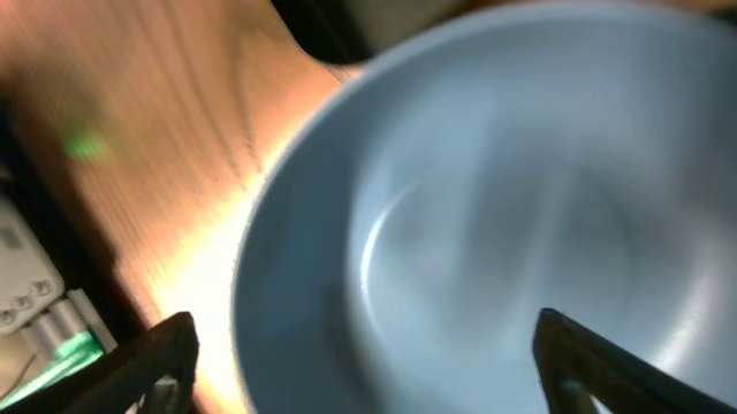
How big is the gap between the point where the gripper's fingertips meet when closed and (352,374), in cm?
10.2

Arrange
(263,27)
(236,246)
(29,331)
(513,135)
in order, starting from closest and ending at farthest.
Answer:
(513,135) < (263,27) < (236,246) < (29,331)

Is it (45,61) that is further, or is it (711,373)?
(45,61)

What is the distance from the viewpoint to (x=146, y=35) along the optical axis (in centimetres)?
20.8

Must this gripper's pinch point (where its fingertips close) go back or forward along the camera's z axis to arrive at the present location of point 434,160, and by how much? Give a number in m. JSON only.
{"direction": "forward", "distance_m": 0.070}

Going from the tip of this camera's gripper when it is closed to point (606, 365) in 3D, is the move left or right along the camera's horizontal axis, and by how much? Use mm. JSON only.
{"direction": "right", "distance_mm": 46}

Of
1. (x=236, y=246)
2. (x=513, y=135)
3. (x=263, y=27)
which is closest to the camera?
(x=513, y=135)

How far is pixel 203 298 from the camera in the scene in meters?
0.23

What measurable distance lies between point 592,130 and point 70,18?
0.29 metres

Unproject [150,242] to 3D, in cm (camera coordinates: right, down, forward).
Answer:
(-13.2, 2.3, 22.8)

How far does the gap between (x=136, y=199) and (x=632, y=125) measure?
0.860ft

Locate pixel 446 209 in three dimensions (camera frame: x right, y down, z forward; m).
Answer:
(0.037, 0.002, 0.173)

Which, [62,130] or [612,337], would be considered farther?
[62,130]

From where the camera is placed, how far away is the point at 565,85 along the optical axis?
146 millimetres

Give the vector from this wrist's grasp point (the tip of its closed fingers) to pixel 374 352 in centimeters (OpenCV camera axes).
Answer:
(0.5, 4.1, 9.8)

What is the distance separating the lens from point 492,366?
0.19 metres

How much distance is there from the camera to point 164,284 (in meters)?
0.23

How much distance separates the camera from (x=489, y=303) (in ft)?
0.60

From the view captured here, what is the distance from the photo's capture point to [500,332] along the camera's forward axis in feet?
0.60

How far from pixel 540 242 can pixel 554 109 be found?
0.197 ft

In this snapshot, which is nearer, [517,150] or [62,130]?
[517,150]

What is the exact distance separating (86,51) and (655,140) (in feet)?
0.99

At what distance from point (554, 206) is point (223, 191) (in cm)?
17.1

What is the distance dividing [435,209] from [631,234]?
0.284 feet

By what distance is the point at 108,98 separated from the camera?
0.22 metres

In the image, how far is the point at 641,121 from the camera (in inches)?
5.93

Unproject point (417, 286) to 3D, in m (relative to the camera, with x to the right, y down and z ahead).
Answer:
(0.026, 0.041, 0.188)
